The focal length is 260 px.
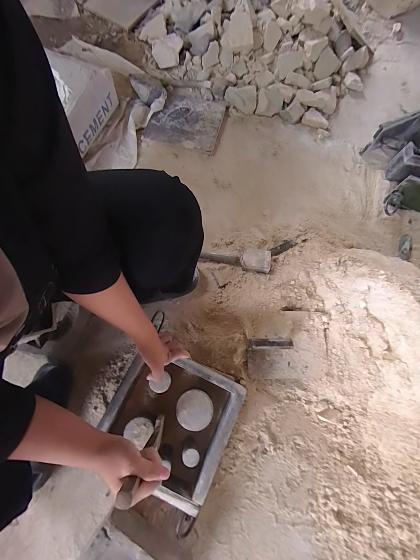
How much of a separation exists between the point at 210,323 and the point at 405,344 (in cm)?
44.8

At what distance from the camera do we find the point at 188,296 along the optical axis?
72.3 centimetres

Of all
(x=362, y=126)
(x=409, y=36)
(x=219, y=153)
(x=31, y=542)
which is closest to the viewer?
(x=31, y=542)

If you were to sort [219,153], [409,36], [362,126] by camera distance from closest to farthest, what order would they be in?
[219,153]
[362,126]
[409,36]

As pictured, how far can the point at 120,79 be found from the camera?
914mm

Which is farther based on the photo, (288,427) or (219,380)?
(288,427)

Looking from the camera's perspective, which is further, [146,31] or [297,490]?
[146,31]

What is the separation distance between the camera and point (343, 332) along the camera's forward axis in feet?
2.105

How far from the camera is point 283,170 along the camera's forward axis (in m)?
0.879

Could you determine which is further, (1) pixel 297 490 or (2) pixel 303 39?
(2) pixel 303 39

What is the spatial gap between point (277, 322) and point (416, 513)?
496 millimetres

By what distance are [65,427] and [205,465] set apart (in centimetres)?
27.9

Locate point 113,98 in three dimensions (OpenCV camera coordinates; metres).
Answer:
(-0.311, -0.586, 0.829)

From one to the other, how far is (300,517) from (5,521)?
57.1 centimetres

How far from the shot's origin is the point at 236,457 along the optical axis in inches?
23.21

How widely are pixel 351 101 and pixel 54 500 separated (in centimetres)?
156.6

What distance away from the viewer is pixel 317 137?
0.944 metres

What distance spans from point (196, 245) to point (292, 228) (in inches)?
18.87

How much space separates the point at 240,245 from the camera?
772 mm

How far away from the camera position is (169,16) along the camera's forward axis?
984 mm

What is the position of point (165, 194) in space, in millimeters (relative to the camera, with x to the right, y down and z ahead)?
(-66, -125, 376)

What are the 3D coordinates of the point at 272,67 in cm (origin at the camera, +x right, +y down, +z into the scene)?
(23.6, -79.6, 96.1)

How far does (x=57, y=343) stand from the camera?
576mm
